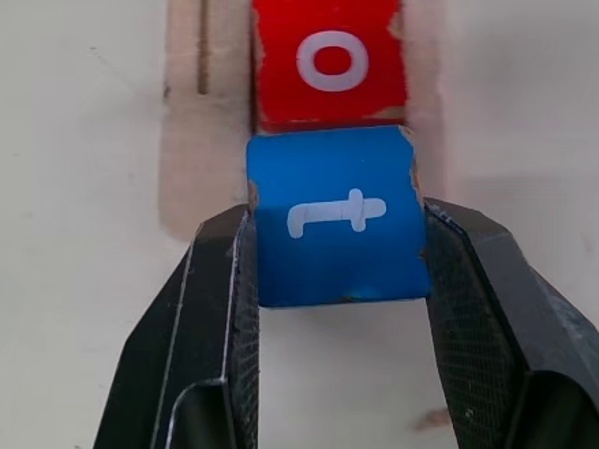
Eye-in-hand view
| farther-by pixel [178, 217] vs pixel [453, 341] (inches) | 1.2 |
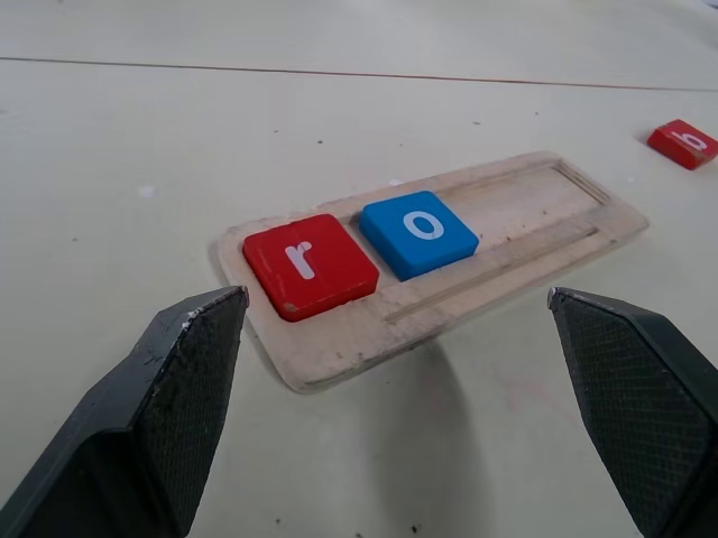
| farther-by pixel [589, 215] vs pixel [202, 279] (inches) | 2.2 |
